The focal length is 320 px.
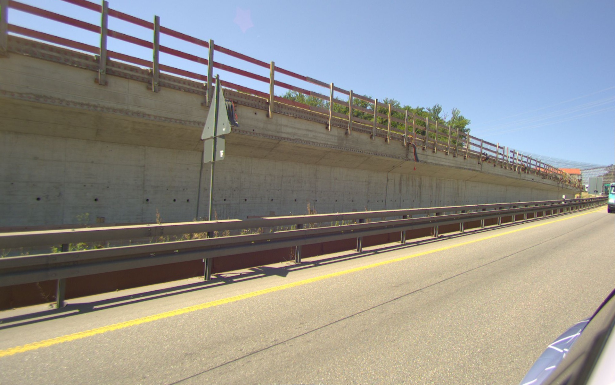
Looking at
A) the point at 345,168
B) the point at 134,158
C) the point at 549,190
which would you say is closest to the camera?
the point at 134,158

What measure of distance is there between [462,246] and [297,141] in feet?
19.5

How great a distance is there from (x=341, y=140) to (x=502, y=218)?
9836 millimetres

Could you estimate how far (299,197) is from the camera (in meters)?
12.5

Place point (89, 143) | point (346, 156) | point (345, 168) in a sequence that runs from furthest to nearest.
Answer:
point (345, 168)
point (346, 156)
point (89, 143)

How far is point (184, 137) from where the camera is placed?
8944 mm

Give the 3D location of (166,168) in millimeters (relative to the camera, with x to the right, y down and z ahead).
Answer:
(-3949, -572, 9196)

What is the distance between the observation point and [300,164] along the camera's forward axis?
1246cm

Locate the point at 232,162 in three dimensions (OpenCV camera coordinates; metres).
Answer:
(-2.35, -0.83, 10.55)

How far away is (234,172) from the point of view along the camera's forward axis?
10.6m

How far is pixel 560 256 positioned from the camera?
726 centimetres

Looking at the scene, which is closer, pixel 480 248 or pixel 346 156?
pixel 480 248

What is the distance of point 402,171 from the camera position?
17.1 meters

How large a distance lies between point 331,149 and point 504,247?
6.43 meters

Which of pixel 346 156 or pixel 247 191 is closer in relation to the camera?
pixel 247 191

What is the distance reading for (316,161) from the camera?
507 inches

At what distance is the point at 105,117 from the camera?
7.42m

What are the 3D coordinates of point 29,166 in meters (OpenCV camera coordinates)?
(-6.25, -0.50, 7.26)

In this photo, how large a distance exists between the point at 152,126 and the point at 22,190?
122 inches

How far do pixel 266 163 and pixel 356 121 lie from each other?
422cm

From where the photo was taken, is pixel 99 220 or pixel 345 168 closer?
pixel 99 220

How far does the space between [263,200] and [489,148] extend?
1880 centimetres

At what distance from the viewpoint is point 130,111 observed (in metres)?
7.59
